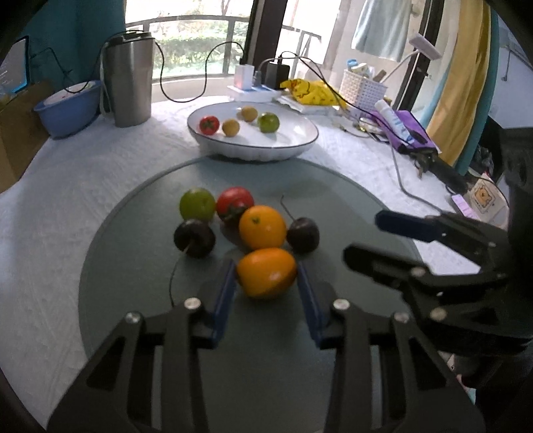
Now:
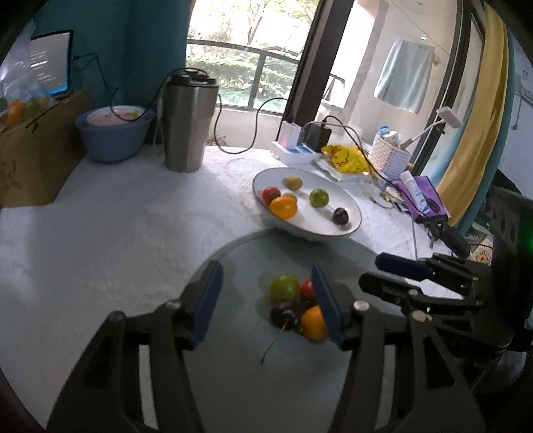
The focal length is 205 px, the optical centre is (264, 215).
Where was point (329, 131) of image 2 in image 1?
[287, 67]
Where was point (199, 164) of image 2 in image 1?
[147, 116]
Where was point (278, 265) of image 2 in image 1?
[207, 188]
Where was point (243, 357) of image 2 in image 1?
[146, 291]
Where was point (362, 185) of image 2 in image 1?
[332, 117]
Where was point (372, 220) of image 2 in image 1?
[341, 145]
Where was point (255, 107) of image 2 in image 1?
[229, 72]
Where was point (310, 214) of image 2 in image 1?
[258, 138]
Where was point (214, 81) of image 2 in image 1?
[149, 35]
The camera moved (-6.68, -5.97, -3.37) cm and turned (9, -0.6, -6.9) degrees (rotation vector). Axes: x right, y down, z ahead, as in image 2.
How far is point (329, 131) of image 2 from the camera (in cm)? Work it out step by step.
Same point in image 1: (287, 67)
Lens distortion: too large to triangulate
Estimated depth ≈ 45.8 cm
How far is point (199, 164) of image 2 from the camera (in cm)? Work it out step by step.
Same point in image 1: (147, 116)
Lens distortion: too large to triangulate
Estimated depth ≈ 33.8 cm
